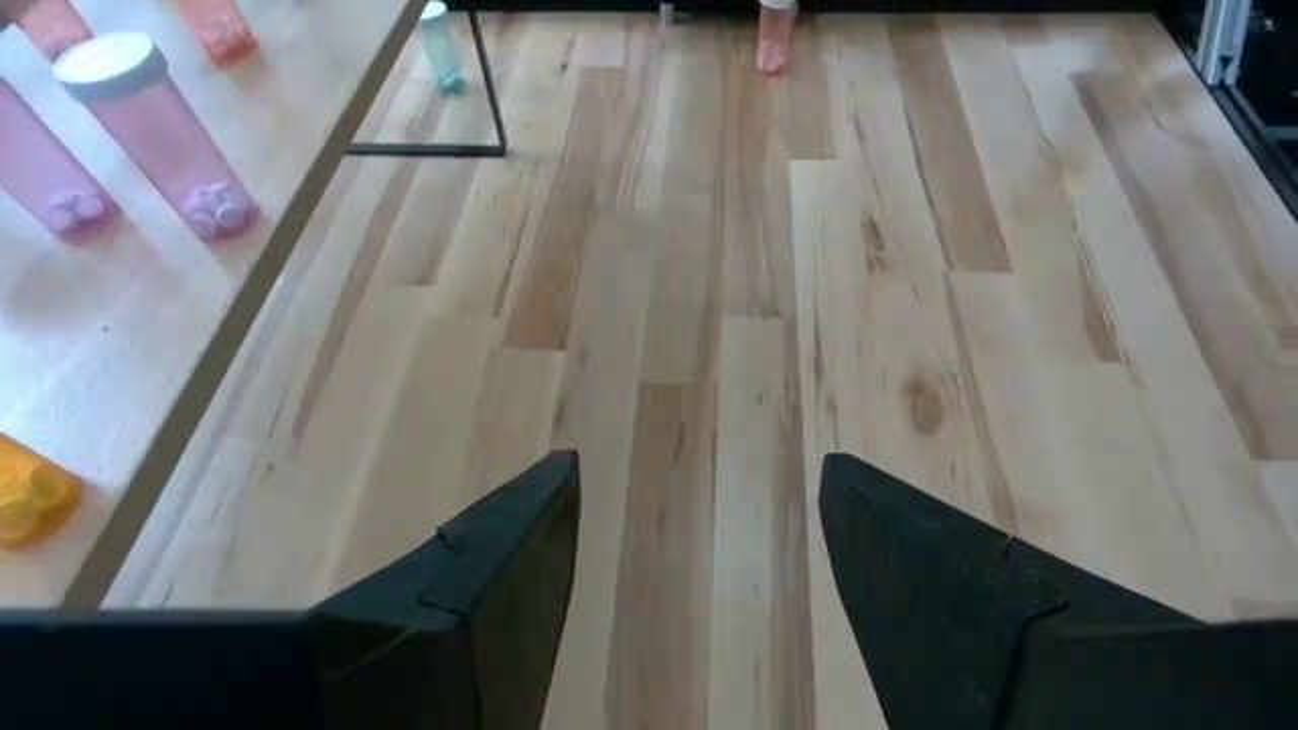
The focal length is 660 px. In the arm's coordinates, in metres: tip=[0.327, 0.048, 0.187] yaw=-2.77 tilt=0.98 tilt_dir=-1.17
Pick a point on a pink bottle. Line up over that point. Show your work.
Pink bottle: pixel (110, 71)
Spot straight below the gripper: (705, 706)
Offset right in the image ≈ -0.161 m
Offset up in the image ≈ 0.127 m
Image right, in the arm's axes = (cos(yaw), sin(yaw)) = (cos(-2.77), sin(-2.77)) = (-0.932, -0.363)
Image up, in the arm's axes = (-sin(yaw), cos(yaw)) = (0.363, -0.932)
Move = offset right * image right + offset up * image up = -0.161 * (-0.932, -0.363) + 0.127 * (0.363, -0.932) = (0.196, -0.060) m
New position = tip + move = (0.327, 0.048) + (0.196, -0.060) = (0.523, -0.012) m
Length of the move = sqrt(0.196^2 + (-0.060)^2) = 0.205 m
Lined up before moving (within 0.02 m)? 0.205 >= 0.02, so no
